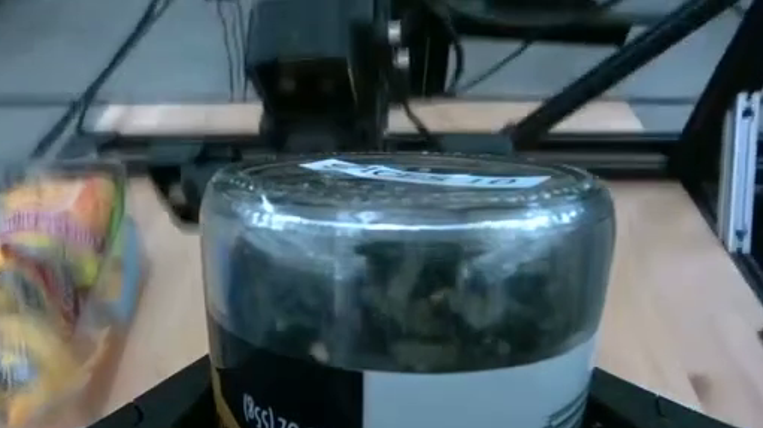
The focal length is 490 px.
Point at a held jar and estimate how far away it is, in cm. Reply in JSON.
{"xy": [406, 348], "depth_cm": 5.7}
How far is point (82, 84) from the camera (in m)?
2.667
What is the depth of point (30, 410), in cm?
30.3
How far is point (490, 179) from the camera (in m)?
0.071
